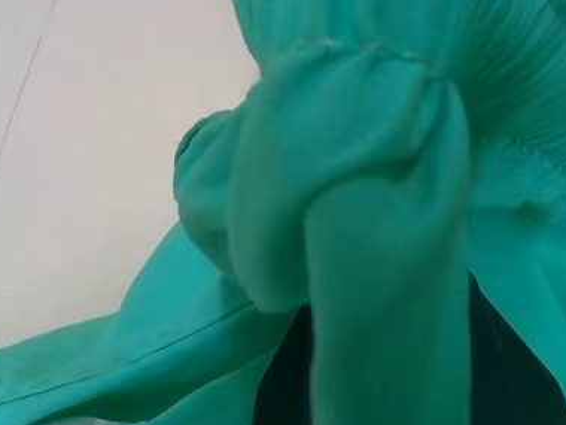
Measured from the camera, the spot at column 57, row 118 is 0.33 meters away.
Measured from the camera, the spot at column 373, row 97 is 0.06 meters away.
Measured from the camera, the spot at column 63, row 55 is 0.36 meters away.
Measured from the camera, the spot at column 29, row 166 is 0.32 meters away.
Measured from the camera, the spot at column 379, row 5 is 0.06 meters away.
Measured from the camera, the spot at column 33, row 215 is 0.30 meters away.
